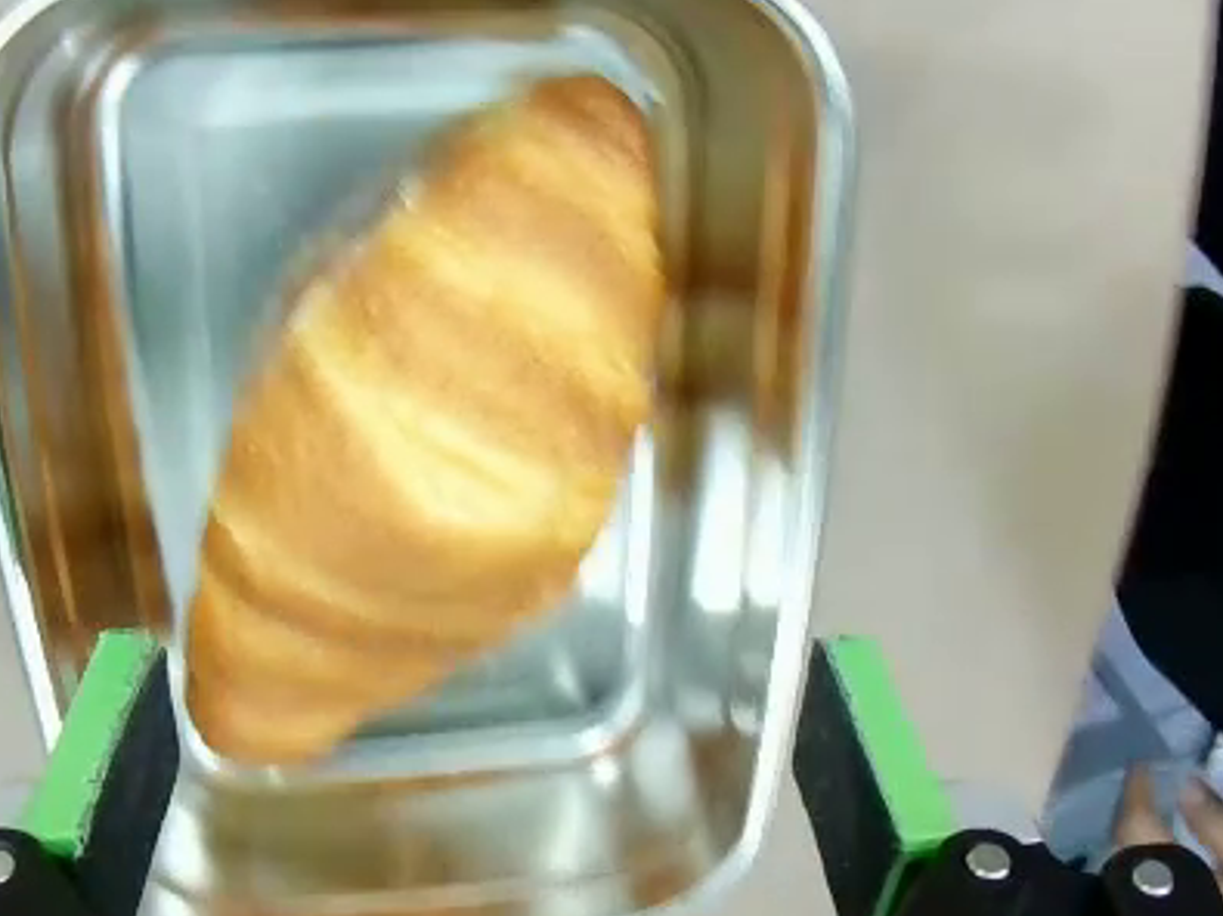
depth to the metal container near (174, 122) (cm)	19.3
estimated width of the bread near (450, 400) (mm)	62
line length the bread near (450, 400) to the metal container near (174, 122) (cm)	7.4
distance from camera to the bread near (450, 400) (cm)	16.9
